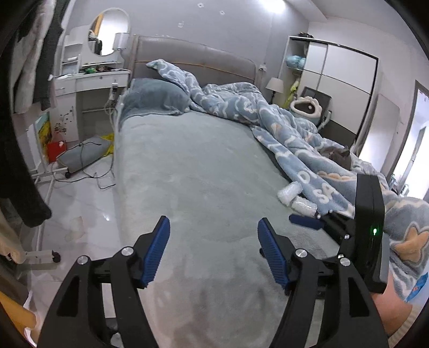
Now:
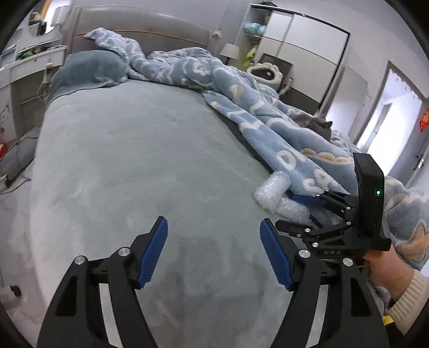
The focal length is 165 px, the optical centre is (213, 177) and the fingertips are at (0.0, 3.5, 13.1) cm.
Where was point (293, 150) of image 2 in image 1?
[310, 171]
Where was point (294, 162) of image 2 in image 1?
[308, 179]
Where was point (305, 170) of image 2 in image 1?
[316, 183]
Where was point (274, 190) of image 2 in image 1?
[291, 192]
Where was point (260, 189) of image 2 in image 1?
[281, 191]
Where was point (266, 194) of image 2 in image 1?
[285, 194]
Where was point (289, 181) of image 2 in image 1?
[301, 187]
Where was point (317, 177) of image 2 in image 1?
[323, 188]
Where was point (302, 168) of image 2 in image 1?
[314, 182]
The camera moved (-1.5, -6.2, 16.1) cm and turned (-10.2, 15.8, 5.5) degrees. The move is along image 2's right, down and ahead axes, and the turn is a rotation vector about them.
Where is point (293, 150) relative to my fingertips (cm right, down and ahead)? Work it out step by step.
In image 1: (310, 171)
Lens distortion: too large to triangulate
Estimated depth ≈ 30.5 cm
Right of the camera ≈ 16.3 cm
Down from the camera ≈ -5.6 cm
Offset = (right, down, depth) - fingertips = (16.3, -5.6, 30.5) - (0.0, 3.5, 13.1) = (16.3, -9.1, 17.4) cm
Between the fingers? no
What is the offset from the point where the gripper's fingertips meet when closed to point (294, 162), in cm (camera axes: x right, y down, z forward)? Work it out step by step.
In image 1: (308, 179)
Lens distortion: too large to triangulate
Estimated depth ≈ 28.7 cm
Right of the camera ≈ 15.4 cm
Down from the camera ≈ -2.8 cm
Offset = (right, down, depth) - fingertips = (15.4, -2.8, 28.7) - (0.0, 3.5, 13.1) = (15.4, -6.3, 15.6) cm
Between the fingers? no
